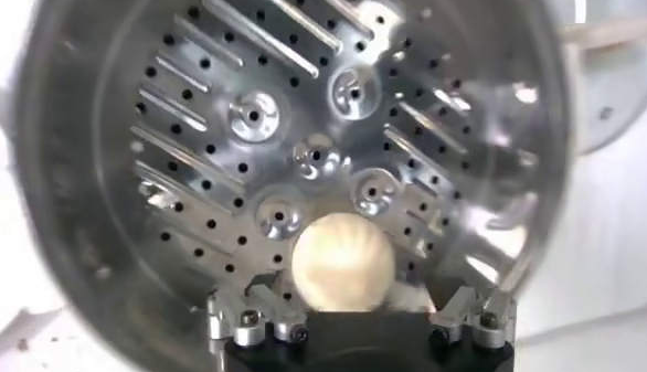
The photo places the spot at (290,181) at a depth of 25.7 centimetres.
The photo places the spot at (203,40) at a depth of 23.2 centimetres.
The photo places the spot at (71,211) at a depth of 19.7 centimetres.
The photo places the spot at (407,45) at a depth of 25.4 centimetres.
The photo places the spot at (438,83) at a depth of 26.0 centimetres.
The photo places the spot at (66,291) at a depth of 17.9 centimetres.
